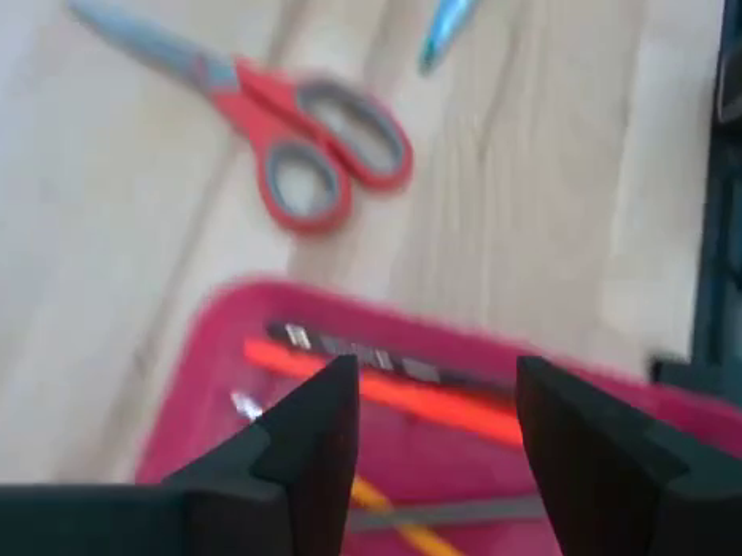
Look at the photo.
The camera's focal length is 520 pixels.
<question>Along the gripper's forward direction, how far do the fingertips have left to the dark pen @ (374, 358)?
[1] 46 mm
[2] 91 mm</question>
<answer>2</answer>
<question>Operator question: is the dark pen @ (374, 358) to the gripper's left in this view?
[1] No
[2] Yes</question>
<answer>2</answer>
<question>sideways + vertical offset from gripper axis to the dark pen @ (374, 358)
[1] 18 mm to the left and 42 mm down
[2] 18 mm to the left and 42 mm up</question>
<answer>1</answer>
